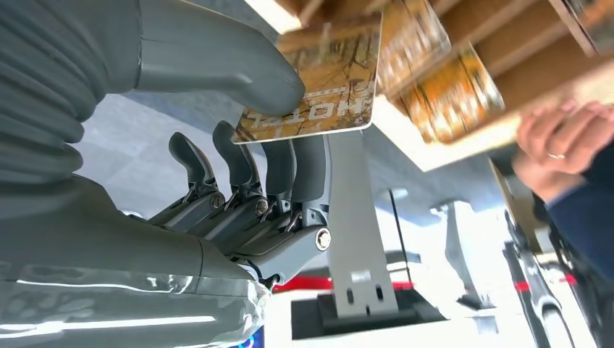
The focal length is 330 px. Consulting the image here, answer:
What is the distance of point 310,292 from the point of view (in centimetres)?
95.3

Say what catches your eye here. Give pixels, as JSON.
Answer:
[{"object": "card", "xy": [319, 90]}]

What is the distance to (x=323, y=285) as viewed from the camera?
0.960 meters
